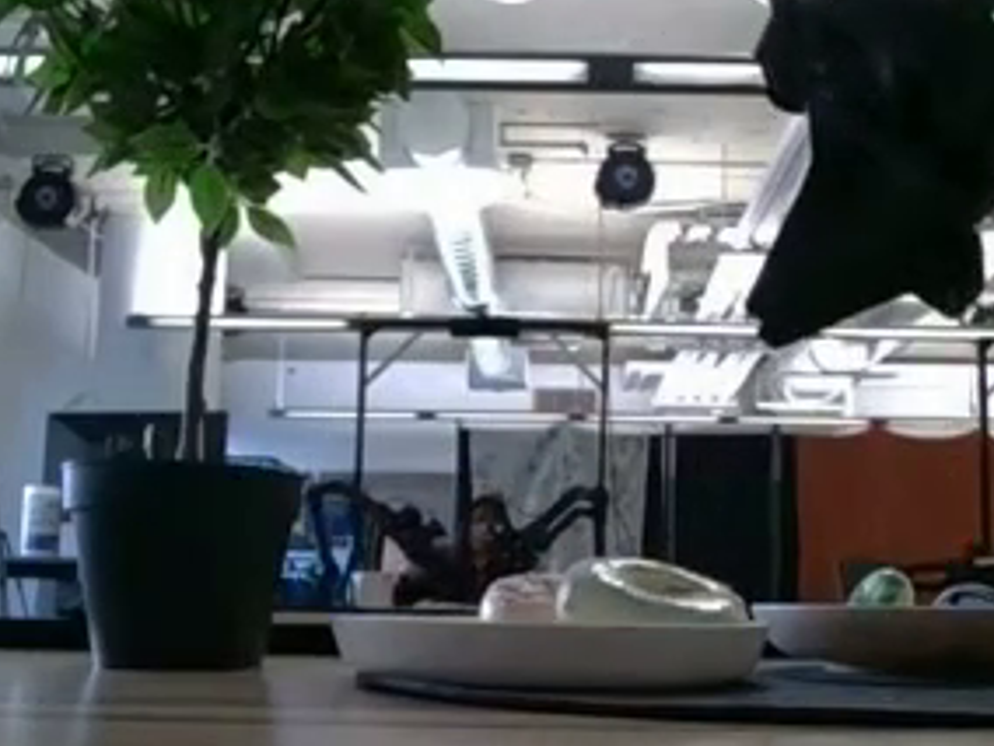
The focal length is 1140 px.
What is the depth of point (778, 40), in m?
0.444
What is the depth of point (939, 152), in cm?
39.8
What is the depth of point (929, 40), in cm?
34.6
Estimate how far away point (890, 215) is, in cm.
40.0
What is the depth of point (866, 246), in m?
0.409
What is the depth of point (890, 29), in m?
0.351
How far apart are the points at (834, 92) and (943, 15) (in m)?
0.118
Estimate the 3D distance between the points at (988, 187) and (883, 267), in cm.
4.7
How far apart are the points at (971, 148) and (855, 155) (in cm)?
4.3
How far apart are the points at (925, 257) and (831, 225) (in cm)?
5.4
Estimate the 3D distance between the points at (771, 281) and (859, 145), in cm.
5.6
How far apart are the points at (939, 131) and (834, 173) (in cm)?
4.1
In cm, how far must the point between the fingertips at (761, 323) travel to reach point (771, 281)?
2.1
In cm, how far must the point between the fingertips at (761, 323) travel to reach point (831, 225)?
4.6
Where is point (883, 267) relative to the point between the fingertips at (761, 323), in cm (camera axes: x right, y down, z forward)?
4.9, -2.3, 0.7
